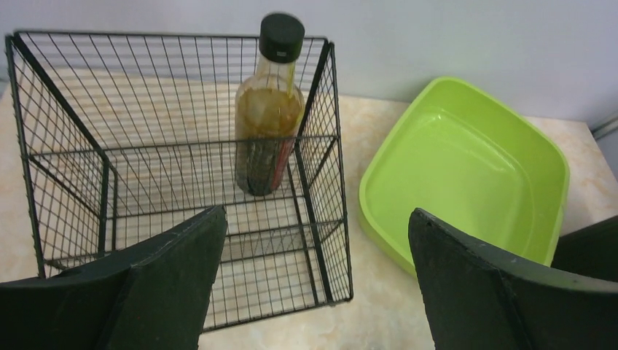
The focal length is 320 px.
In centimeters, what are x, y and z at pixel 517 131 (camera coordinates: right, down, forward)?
(36.7, -7.8, 56.4)

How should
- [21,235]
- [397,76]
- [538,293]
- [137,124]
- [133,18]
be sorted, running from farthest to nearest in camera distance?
[397,76] > [137,124] > [133,18] > [21,235] > [538,293]

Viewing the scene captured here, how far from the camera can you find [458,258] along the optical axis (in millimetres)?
97

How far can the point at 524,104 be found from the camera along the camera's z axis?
65.1 centimetres

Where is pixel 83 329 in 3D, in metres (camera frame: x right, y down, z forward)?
(-0.045, 0.030, 0.060)

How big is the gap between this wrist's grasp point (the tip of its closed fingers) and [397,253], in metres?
0.28

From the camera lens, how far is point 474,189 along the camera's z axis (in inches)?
21.87

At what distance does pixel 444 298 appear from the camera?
0.350 feet

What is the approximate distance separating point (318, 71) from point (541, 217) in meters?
0.43

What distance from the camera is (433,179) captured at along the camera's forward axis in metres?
0.54

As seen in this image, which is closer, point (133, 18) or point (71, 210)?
point (71, 210)

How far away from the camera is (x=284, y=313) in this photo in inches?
15.00

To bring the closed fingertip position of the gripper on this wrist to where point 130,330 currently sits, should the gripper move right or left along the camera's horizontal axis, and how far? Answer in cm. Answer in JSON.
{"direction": "left", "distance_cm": 4.4}

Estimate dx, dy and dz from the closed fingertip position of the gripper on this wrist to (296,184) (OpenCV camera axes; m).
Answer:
(-0.028, -0.004, 0.336)

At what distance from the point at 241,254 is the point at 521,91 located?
0.60m

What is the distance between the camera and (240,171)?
0.38 meters

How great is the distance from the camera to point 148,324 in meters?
0.08

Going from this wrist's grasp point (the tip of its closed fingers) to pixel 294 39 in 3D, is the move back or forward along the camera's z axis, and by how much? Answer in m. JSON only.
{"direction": "forward", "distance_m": 0.069}

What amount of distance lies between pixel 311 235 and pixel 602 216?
580 mm

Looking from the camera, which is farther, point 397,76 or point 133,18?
point 397,76

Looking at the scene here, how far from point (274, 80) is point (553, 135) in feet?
2.27

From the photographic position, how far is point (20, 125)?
0.23 m

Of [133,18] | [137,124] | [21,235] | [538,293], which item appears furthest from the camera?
[137,124]

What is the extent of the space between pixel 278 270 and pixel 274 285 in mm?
19

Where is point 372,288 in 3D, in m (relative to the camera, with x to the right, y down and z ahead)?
(0.082, 0.159, 0.442)

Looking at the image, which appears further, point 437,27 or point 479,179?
point 479,179

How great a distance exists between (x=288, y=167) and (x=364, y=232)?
6.04 inches
